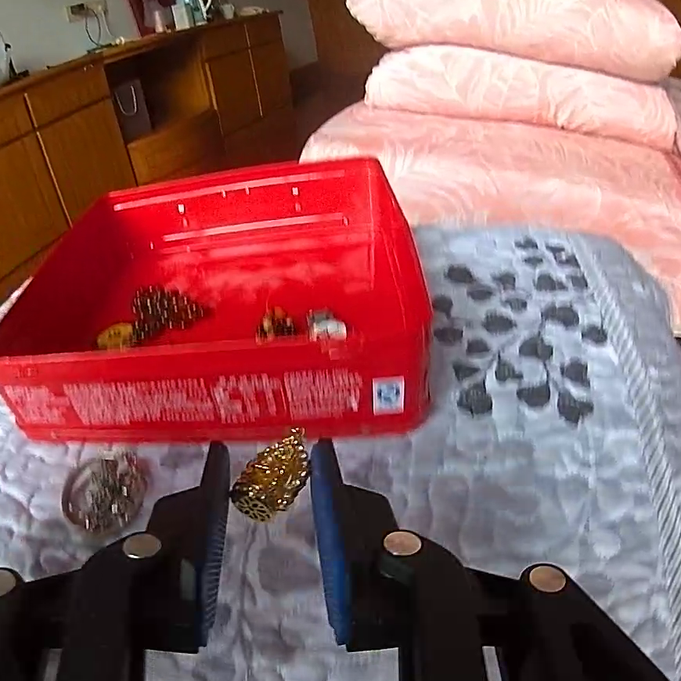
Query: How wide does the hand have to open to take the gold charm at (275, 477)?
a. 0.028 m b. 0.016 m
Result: b
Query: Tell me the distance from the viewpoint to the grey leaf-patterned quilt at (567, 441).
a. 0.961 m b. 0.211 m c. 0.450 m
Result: b
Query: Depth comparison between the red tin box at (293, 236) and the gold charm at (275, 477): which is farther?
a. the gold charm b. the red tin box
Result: b
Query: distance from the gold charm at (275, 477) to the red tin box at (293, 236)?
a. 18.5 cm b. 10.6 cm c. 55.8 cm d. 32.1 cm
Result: d
